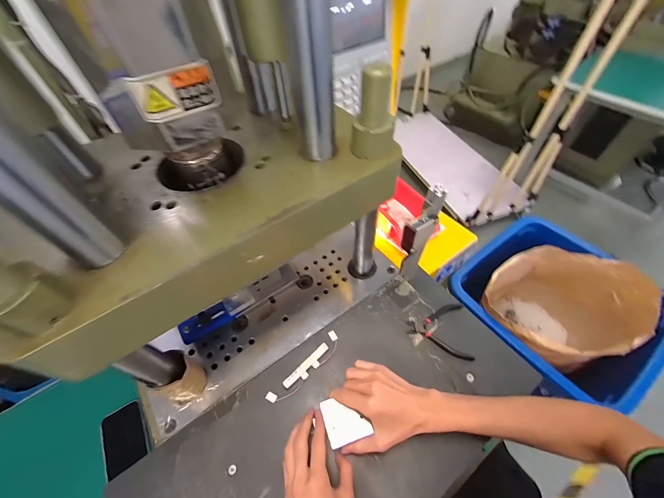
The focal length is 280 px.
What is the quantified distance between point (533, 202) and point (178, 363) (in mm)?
2132

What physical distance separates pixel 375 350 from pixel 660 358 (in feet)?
2.347

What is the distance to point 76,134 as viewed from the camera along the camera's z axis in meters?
0.356

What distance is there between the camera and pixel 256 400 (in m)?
0.471

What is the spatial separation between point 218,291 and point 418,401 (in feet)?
1.225

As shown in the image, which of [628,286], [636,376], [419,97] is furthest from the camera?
[419,97]

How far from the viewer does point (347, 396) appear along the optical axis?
0.410m

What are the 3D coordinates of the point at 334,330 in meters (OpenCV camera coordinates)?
(0.004, 0.155, 0.535)

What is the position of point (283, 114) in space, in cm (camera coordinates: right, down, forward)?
(-7.1, -19.6, 40.9)

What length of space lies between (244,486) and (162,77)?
0.520 m

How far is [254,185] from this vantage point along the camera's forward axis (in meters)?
0.369

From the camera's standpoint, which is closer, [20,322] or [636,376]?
[20,322]

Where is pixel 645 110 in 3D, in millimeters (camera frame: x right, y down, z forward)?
(1404, -620, 1258)

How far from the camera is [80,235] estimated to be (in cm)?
26.2

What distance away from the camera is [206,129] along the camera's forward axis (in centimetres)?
29.8

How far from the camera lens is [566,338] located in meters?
0.983

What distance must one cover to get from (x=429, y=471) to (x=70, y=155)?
2.100ft

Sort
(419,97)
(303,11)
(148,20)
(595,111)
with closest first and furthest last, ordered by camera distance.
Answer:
(148,20)
(303,11)
(595,111)
(419,97)

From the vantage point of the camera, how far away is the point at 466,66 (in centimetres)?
231.1

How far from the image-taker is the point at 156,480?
0.407 meters

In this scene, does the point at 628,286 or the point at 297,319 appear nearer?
the point at 297,319

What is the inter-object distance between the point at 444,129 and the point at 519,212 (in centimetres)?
100.1
